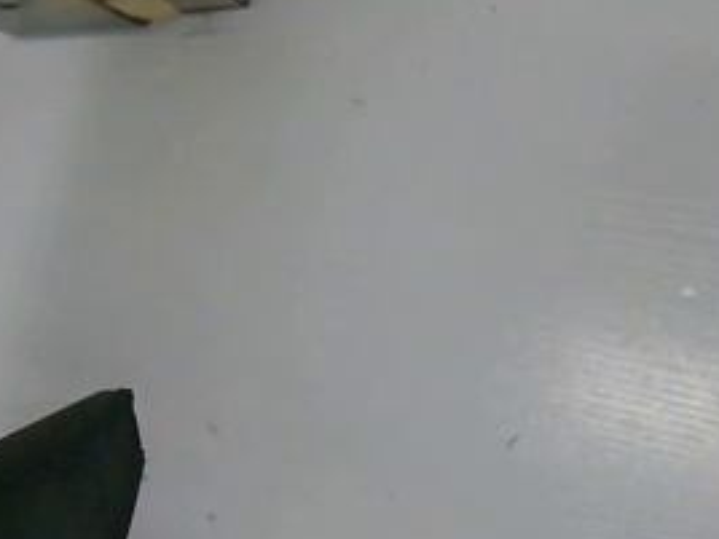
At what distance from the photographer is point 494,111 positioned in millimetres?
416

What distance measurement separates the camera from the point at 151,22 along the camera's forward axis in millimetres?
601

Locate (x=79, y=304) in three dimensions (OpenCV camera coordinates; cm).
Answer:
(-14.8, 1.9, 58.2)

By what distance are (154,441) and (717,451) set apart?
284mm

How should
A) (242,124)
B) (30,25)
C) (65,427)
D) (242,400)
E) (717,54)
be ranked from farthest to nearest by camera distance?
(30,25) → (242,124) → (242,400) → (717,54) → (65,427)

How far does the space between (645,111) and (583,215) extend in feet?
0.14

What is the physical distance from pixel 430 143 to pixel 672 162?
0.370ft

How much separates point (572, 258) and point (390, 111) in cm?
12.2

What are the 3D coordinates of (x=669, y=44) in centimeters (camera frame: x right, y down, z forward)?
(11.1, -8.1, 36.7)

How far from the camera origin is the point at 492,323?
39.1 cm

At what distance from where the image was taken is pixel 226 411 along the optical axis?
480 mm

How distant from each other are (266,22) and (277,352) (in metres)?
0.17

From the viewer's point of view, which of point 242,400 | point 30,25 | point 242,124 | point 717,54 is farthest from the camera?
point 30,25

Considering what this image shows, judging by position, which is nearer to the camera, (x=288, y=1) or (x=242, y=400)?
(x=242, y=400)

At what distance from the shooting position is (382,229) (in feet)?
1.45

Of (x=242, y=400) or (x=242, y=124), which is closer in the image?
(x=242, y=400)

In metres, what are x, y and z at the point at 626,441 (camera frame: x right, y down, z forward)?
(0.089, 0.057, 0.342)

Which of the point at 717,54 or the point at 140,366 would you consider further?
the point at 140,366

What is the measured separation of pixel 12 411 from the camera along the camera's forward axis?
602mm

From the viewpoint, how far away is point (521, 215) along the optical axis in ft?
1.29

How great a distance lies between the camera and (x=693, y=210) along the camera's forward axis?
34.5 centimetres

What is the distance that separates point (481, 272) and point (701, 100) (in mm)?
104

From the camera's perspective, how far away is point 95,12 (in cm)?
59.5
